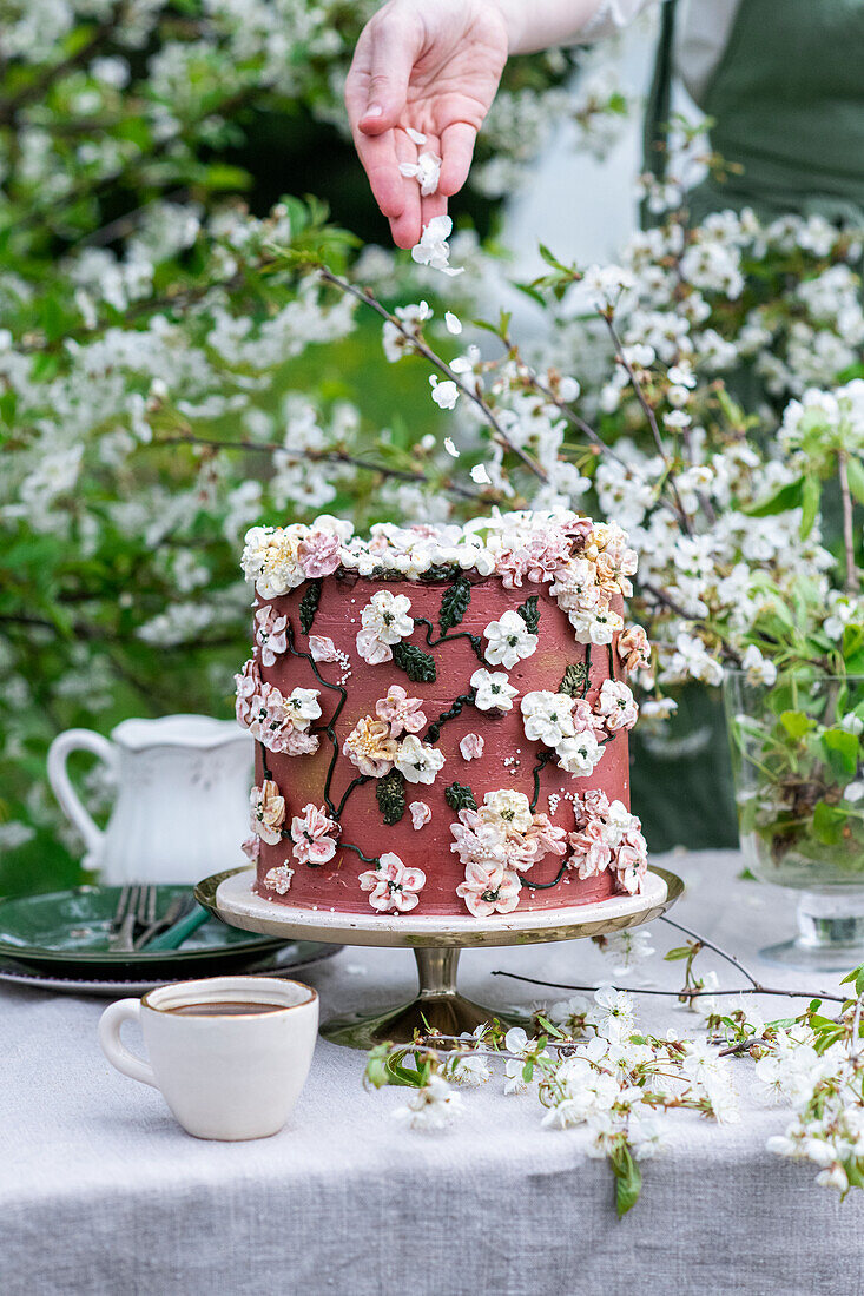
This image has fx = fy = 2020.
<question>For a 10 cm opening, is the cake seen at (x=442, y=715) narrow enough?</question>
<answer>No.</answer>
<question>width of the white cup (centimetres)? No need to be exact.</question>
<answer>10</answer>
<question>Guess the length of the cake stand. Answer in centimetres. No need to be exact.</question>
<answer>24</answer>
<question>Guess how far the white ceramic pitcher is from the lens. Answer in centimetres. No need to be exact.</question>
<answer>132</answer>
